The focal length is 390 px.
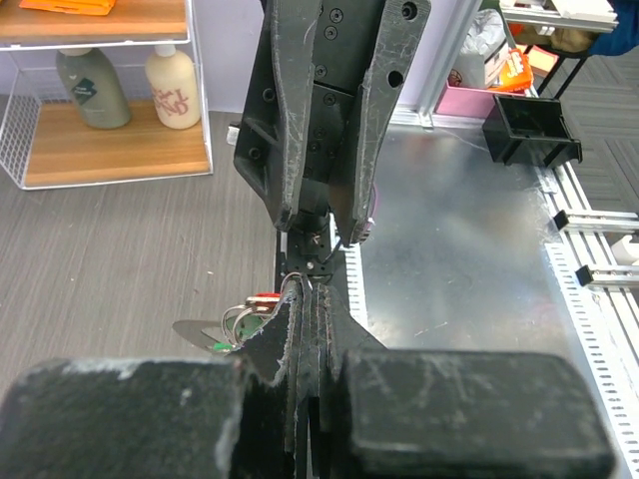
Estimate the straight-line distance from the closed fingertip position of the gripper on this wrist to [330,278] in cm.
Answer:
46.0

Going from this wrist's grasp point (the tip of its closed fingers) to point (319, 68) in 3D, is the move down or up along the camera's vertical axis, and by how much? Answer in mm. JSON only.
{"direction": "up", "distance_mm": 104}

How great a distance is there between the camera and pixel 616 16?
1.082 m

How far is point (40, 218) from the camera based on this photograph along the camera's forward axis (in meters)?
0.605

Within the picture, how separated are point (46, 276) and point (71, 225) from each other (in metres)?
0.090

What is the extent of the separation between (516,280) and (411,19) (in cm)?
56.6

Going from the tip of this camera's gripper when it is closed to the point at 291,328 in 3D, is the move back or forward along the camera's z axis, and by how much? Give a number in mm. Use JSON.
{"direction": "back", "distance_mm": 55}

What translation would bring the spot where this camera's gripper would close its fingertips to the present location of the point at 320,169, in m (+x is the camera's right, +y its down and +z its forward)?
(0.004, -0.058, 0.066)

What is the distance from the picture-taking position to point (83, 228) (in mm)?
604

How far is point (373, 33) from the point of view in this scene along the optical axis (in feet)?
0.600

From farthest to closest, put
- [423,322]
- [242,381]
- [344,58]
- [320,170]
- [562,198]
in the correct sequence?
[562,198] > [423,322] > [320,170] > [344,58] > [242,381]

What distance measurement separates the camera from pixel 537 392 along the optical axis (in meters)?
0.033

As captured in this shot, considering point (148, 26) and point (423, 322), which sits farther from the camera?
point (423, 322)

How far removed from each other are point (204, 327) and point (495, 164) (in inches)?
24.65

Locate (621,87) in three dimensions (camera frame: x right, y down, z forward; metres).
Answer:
(1.867, -0.957, 2.404)

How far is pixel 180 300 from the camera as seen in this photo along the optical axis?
0.563 m

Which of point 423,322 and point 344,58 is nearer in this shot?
point 344,58

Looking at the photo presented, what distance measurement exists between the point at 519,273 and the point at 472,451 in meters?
0.699

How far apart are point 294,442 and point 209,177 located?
2.174 feet

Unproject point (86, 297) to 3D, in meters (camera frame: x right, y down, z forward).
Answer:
(-0.330, 0.079, 0.549)

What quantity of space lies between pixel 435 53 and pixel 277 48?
66.8cm

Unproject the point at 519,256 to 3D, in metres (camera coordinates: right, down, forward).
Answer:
(0.341, 0.026, 0.668)

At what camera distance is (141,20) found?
1.577 ft

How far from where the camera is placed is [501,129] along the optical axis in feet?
2.454

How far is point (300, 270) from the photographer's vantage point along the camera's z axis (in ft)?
1.965

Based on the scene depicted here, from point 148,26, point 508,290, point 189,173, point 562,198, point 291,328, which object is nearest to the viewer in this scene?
point 291,328
